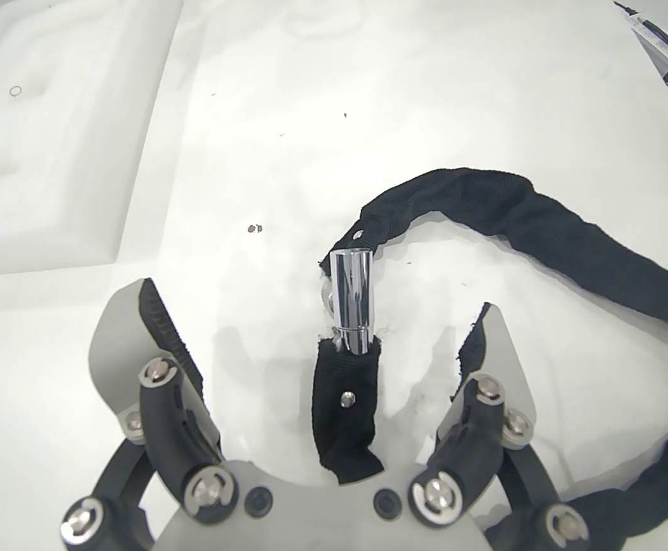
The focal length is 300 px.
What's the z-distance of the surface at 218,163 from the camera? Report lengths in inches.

About 8.4 in.

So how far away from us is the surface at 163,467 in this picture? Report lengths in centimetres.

About 6.3 cm.

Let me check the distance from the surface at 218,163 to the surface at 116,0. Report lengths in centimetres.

About 21.5 cm.

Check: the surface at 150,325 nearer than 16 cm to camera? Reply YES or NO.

YES.

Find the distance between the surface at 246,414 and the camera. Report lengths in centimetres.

About 14.9 cm.

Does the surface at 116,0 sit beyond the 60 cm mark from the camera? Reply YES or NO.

NO.

